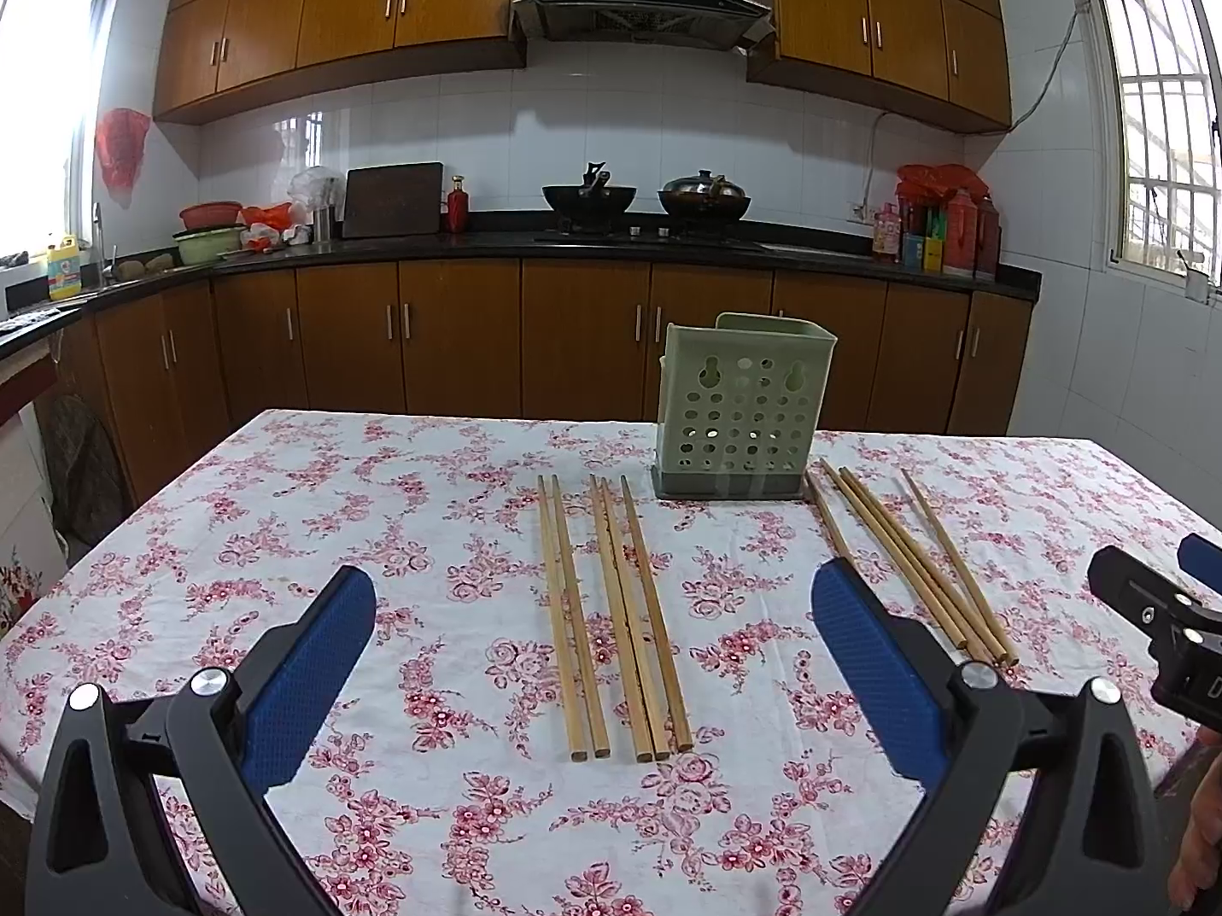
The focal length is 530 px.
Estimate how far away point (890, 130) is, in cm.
179.3
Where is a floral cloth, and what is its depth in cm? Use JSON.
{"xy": [441, 811], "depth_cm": 16.7}
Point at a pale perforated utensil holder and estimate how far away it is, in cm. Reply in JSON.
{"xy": [740, 399], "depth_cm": 39.2}
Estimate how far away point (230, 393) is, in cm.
160.5
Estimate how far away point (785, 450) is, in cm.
41.2
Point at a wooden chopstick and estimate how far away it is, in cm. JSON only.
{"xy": [560, 515], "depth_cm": 39.0}
